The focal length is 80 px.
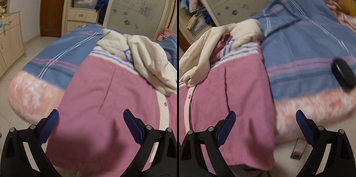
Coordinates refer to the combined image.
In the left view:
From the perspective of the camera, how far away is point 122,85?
0.588 ft

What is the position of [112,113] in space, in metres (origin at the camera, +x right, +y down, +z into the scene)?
(0.044, 0.046, 0.143)

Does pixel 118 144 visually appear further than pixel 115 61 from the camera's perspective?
No

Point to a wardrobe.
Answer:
(138, 17)

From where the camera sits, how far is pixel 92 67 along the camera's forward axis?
205mm

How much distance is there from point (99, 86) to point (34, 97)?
147 mm

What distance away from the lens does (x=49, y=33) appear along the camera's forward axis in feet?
4.888

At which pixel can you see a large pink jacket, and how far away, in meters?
(110, 97), 0.159 meters

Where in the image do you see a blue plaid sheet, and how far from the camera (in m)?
(57, 58), 0.237 m

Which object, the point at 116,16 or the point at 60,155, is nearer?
the point at 60,155

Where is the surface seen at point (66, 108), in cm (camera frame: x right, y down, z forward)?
(-4.1, 3.7, 14.6)

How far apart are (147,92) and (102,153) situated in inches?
7.40

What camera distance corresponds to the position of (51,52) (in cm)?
26.6

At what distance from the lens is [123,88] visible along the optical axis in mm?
176

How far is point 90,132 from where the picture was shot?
0.122 m

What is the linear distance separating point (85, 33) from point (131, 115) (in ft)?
1.607

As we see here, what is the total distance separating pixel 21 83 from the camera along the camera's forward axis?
171 mm

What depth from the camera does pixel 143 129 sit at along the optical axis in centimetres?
6.4

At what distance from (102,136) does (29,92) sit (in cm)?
17.9

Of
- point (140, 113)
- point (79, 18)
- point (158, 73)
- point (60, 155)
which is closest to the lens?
point (60, 155)
